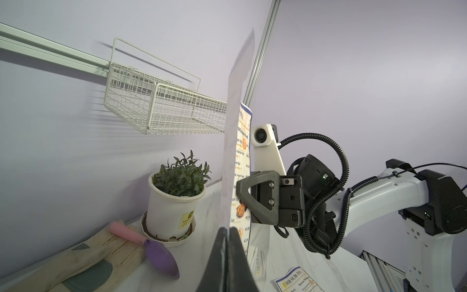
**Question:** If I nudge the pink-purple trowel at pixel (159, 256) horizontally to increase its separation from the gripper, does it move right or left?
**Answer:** Left

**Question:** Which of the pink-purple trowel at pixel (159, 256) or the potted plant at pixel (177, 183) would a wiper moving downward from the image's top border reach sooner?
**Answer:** The potted plant

